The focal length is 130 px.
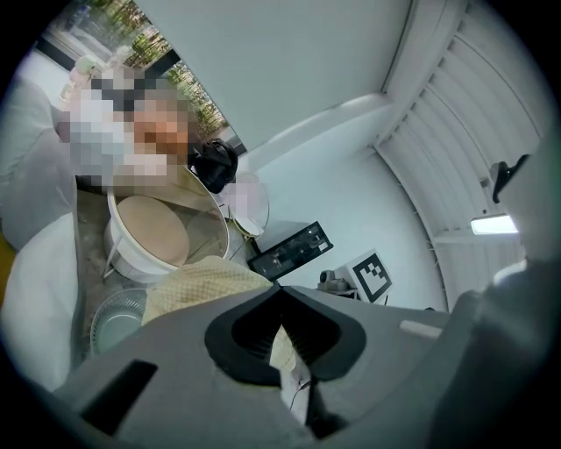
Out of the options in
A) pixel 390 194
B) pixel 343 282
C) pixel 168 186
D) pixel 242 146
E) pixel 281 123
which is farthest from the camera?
pixel 390 194

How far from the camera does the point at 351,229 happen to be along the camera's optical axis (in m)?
1.928

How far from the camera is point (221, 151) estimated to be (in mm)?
786

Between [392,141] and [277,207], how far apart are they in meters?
2.309

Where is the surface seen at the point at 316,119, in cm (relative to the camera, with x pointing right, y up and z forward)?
(34.5, 97.9, 107.8)

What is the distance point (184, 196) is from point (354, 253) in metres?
2.230

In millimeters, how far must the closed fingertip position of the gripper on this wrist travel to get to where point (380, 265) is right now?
138

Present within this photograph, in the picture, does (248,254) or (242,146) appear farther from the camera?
(248,254)

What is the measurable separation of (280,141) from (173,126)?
2.805 feet

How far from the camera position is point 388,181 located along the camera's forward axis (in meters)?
1.898

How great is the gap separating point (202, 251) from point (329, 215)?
1.803 metres

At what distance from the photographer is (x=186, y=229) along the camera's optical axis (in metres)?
0.802

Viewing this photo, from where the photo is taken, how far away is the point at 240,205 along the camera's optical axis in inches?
41.26

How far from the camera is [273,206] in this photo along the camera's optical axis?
7.051ft

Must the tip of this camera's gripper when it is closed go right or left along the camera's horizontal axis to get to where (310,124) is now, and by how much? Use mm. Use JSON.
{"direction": "right", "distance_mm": 273}

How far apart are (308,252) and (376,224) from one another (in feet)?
4.110

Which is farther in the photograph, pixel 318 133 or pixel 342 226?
pixel 342 226

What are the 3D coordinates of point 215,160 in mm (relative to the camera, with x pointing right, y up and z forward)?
(-424, 391, 759)

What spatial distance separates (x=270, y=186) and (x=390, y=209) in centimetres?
199.0

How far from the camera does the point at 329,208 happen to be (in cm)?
201.4

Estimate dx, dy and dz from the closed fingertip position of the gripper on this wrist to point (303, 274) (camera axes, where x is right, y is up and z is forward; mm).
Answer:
(341, -770, 1841)

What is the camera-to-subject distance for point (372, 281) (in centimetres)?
14.1

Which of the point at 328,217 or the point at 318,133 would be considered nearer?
the point at 318,133

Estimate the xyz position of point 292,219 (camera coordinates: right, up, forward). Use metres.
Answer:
(0.177, 0.019, 2.091)

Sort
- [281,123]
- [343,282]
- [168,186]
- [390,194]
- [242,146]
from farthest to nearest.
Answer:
[390,194] > [242,146] > [281,123] > [168,186] > [343,282]

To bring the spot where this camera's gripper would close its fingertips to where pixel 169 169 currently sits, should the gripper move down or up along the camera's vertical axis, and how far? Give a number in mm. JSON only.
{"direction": "up", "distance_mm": 349}

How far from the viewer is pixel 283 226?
2103 mm
